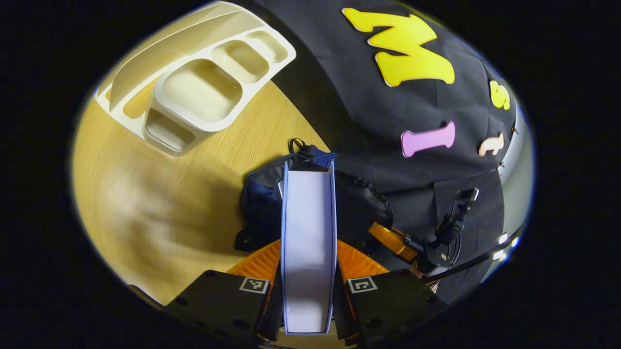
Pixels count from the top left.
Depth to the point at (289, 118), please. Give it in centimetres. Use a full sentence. Along the camera's viewing axis, the point at (289, 118) is 46.8 centimetres out.
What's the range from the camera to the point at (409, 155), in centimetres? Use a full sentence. The range from the camera to the point at (409, 155) is 59.3 centimetres.
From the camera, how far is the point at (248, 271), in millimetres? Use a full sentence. Along the camera's viewing axis, the point at (248, 271) is 80 millimetres out.
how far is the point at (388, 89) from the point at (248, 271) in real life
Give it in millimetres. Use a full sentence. The segment joining the point at (248, 271) and the point at (388, 89) has a length of 564 millimetres.
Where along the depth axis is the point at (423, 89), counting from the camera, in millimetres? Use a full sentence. From the lens, the point at (423, 89) is about 320 millimetres away.
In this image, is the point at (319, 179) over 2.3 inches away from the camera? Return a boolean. True
